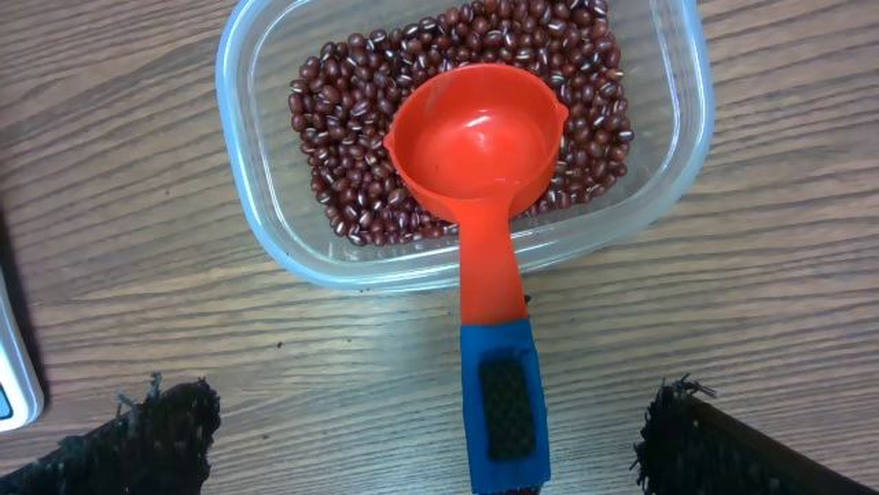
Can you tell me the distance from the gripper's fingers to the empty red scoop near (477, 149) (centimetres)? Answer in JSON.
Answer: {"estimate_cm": 11.8}
